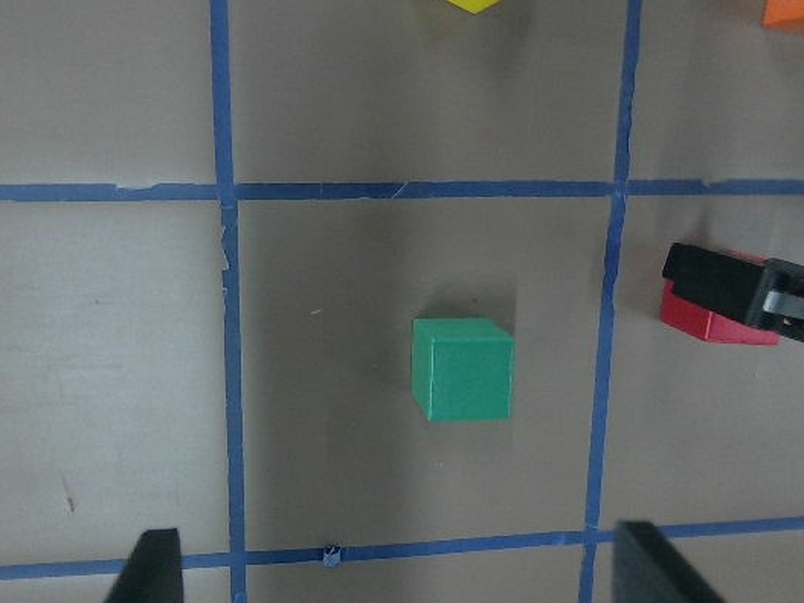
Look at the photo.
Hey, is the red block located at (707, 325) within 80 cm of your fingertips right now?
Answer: Yep
